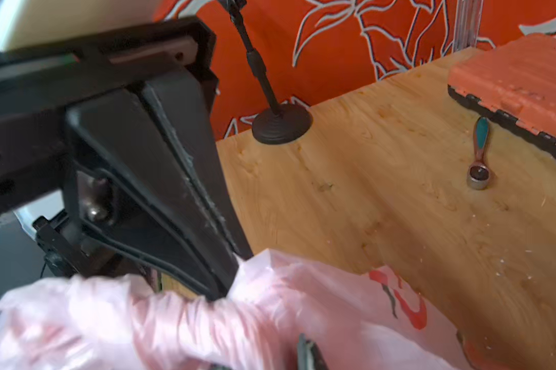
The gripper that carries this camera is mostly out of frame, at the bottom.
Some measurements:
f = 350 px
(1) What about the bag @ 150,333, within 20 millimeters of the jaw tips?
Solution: nope
